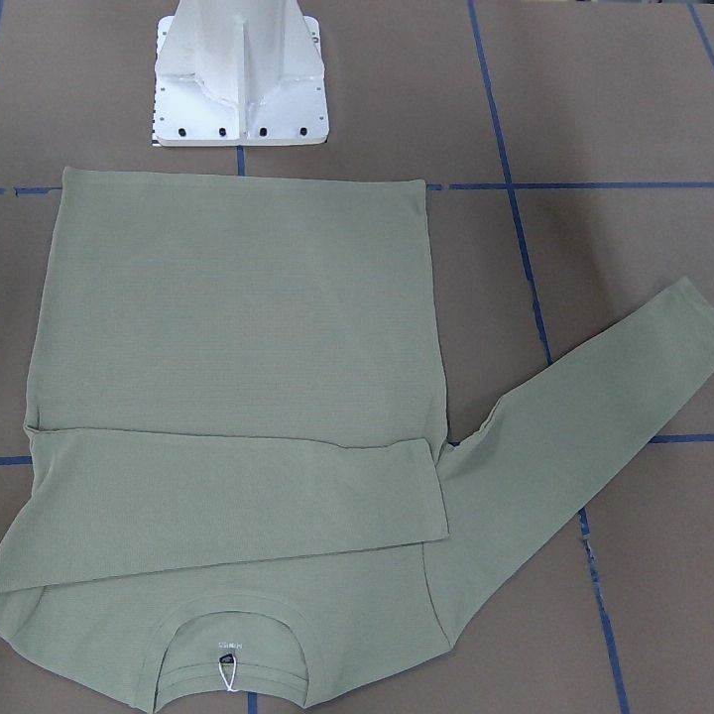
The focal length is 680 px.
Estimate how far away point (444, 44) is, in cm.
113.5
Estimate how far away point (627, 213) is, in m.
1.01
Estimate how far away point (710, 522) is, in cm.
82.1
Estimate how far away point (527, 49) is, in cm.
114.7
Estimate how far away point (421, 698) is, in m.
0.73
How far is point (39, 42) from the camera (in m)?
1.11
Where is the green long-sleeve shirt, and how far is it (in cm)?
(250, 492), 80.8 cm
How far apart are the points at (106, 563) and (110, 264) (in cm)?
39.7
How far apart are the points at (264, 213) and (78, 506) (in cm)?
47.1
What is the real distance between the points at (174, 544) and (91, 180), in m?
0.53
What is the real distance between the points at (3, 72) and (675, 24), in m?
1.13
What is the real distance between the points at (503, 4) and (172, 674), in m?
1.17
